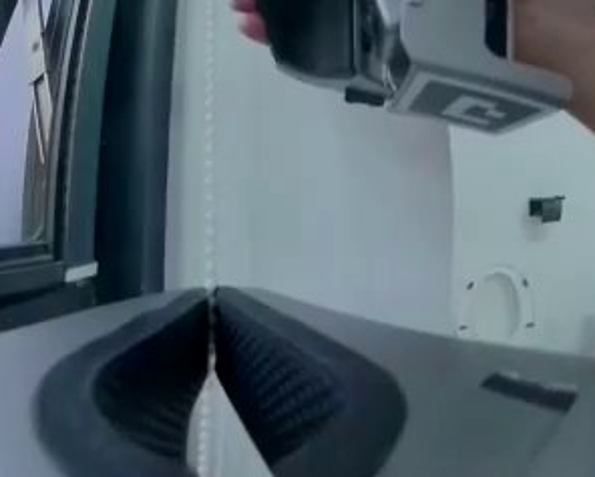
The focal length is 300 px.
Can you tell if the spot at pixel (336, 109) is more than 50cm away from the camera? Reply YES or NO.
NO
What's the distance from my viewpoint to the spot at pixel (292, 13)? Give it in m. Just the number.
0.119
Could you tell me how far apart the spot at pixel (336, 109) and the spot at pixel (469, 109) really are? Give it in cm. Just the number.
13.0
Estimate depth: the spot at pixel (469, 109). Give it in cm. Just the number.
10.6
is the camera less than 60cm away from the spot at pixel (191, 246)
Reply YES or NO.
YES
